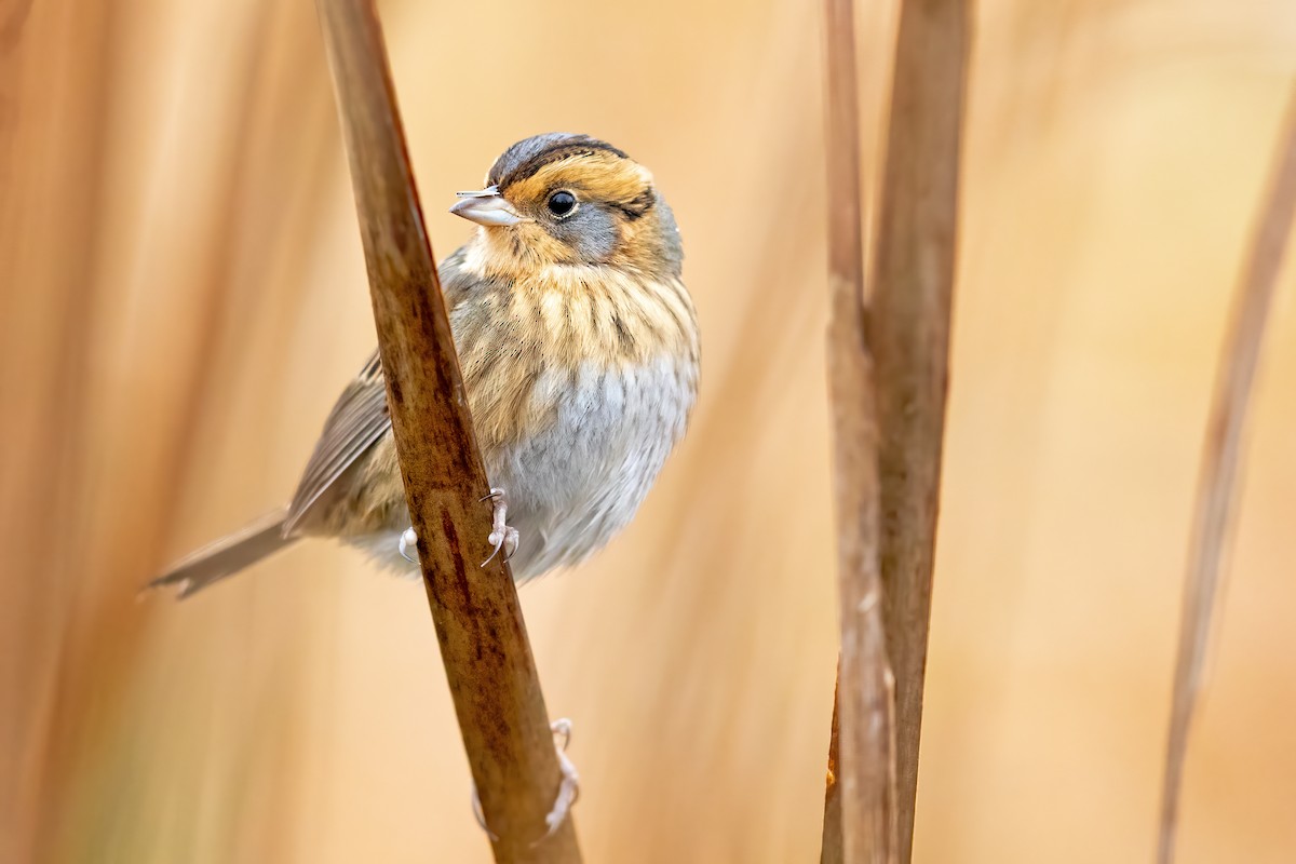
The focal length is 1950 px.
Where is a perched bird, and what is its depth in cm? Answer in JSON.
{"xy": [524, 370], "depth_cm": 28.1}
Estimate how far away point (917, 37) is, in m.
0.176
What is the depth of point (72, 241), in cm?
23.3
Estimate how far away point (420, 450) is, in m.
0.203
